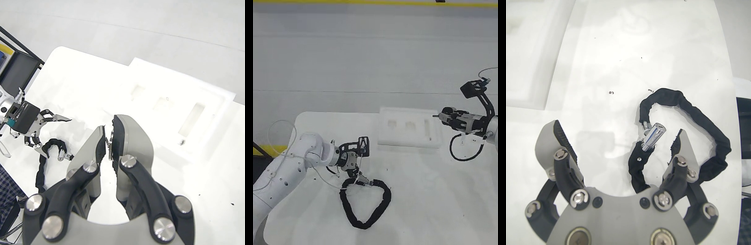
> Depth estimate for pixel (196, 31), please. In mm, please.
1178
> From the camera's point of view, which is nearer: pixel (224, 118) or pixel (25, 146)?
pixel (224, 118)
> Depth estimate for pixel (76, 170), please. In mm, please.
82
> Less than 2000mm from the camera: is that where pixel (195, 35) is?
Yep.
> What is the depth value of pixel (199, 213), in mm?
358
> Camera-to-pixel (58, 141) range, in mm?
510
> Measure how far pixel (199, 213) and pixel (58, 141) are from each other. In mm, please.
473
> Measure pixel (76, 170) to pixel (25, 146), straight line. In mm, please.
624
